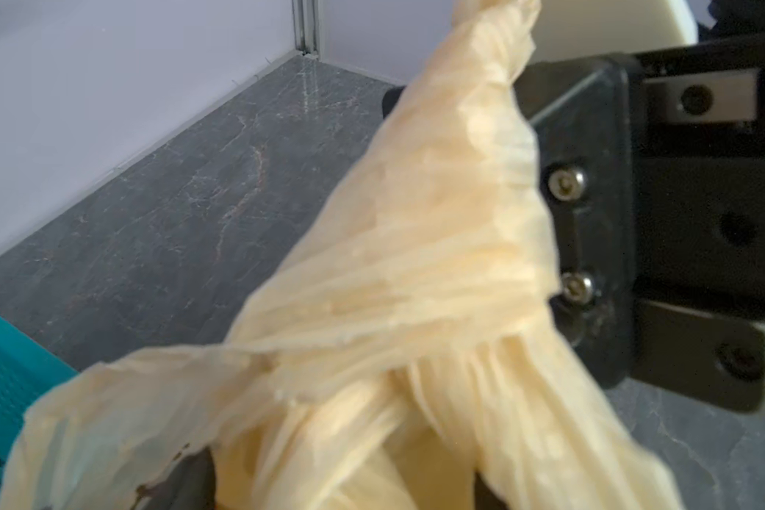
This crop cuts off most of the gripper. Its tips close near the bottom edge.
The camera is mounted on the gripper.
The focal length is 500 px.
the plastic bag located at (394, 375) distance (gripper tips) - 0.036 m
